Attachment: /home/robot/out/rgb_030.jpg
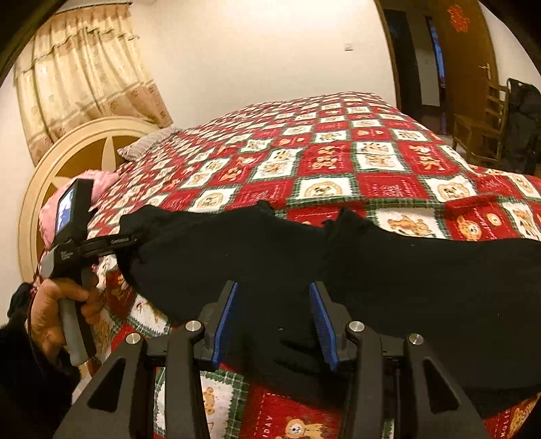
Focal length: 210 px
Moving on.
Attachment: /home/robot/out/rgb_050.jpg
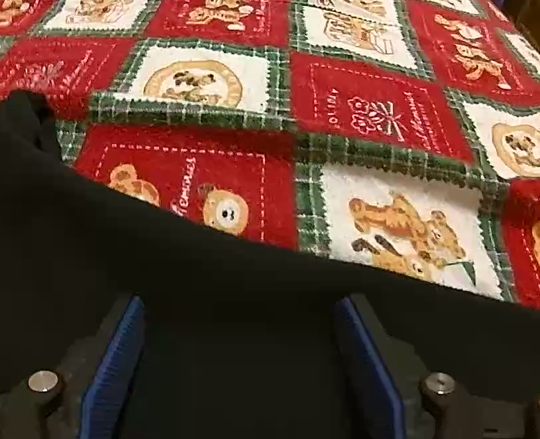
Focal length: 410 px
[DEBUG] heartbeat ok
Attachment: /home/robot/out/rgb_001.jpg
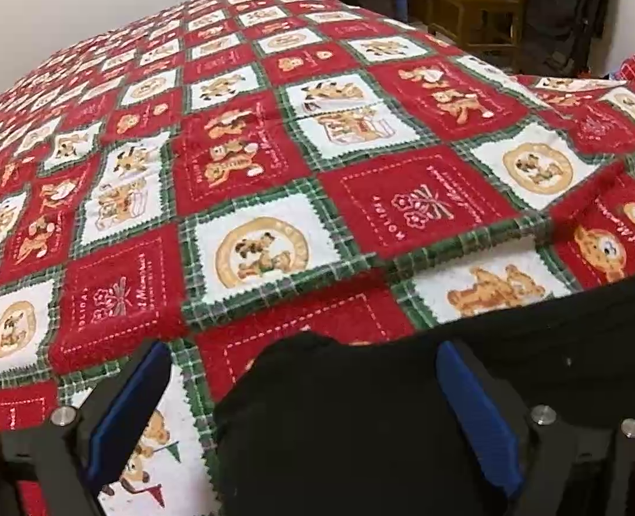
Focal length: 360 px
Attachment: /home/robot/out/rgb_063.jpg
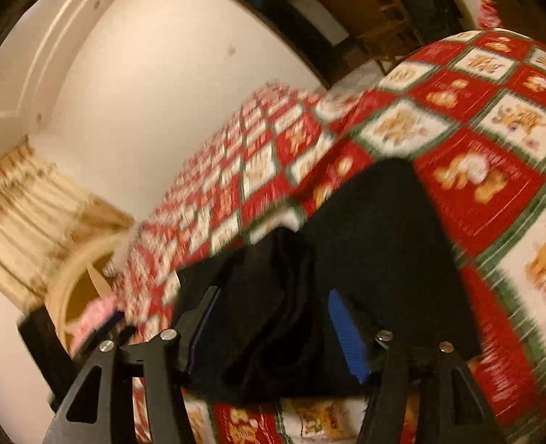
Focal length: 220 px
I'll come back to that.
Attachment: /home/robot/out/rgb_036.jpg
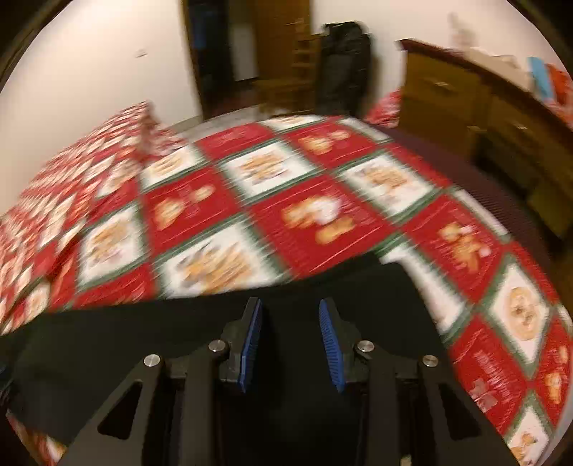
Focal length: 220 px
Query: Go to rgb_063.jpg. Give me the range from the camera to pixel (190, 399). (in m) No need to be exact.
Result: 0.21 m
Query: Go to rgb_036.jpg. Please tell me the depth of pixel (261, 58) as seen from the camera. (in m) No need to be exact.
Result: 1.75 m
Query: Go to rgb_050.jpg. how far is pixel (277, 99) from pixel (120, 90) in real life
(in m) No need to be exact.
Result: 0.08 m
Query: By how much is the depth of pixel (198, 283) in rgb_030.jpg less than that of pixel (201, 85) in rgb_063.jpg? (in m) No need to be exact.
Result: 1.66 m
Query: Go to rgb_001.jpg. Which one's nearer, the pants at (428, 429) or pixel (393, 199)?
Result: the pants at (428, 429)
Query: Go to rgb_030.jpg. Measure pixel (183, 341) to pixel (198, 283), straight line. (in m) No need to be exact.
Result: 0.14 m
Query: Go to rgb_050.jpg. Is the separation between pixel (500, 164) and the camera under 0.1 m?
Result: nope
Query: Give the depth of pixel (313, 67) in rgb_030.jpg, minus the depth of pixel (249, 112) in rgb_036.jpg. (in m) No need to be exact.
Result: -0.48 m
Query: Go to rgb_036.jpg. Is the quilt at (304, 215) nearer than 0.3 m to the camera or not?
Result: yep
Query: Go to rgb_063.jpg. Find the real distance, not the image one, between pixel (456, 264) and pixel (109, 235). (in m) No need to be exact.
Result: 2.43 m
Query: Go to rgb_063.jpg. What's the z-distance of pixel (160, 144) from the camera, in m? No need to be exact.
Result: 2.03 m
